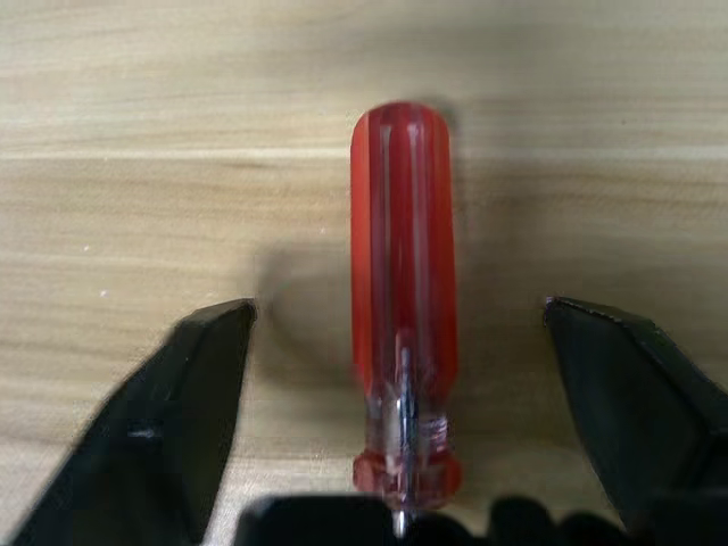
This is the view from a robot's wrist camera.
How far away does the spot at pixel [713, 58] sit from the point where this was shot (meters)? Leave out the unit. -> 0.109
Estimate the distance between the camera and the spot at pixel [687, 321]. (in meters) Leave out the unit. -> 0.100
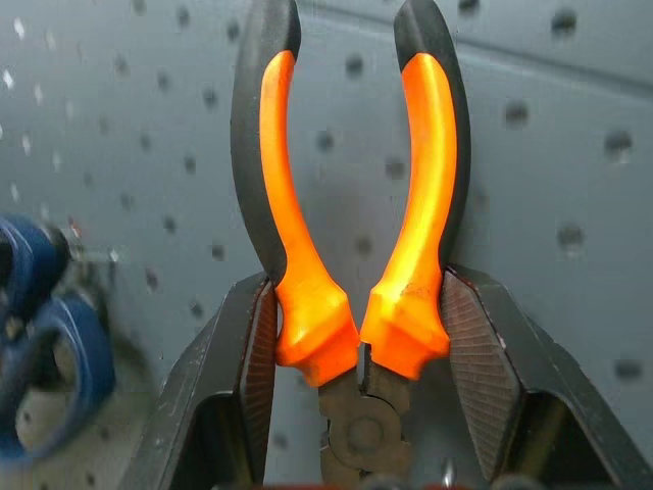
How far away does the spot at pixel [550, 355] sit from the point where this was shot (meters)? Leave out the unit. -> 0.066
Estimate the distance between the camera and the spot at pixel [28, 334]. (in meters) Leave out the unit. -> 0.139
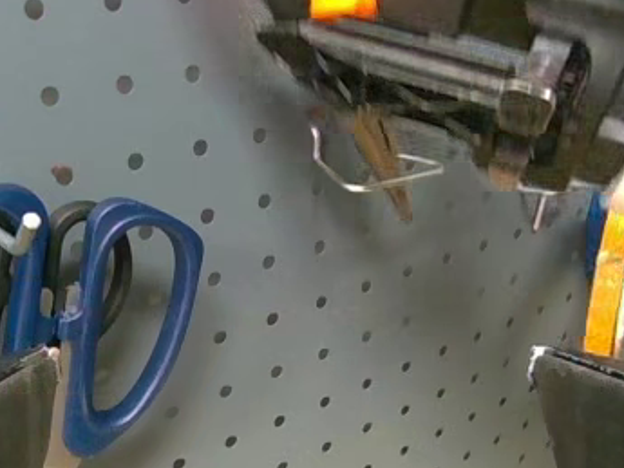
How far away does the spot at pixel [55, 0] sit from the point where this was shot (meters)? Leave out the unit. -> 0.204
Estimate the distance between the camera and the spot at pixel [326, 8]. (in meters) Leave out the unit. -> 0.210
